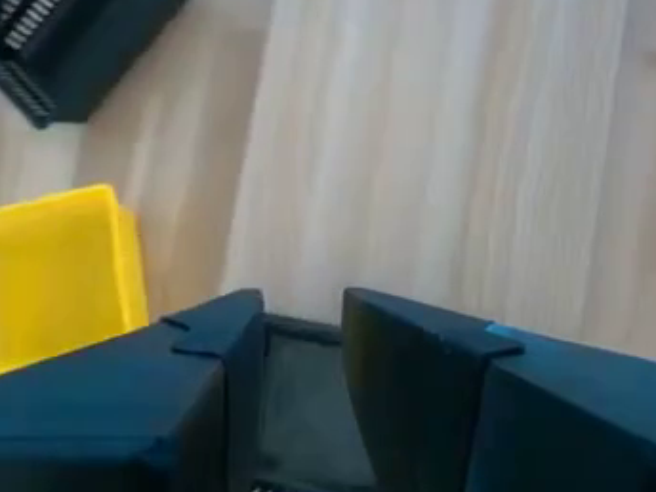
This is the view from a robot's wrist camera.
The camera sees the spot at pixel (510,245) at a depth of 371 mm.
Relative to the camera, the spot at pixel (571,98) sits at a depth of 378 mm.
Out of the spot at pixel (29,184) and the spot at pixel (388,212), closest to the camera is the spot at pixel (388,212).
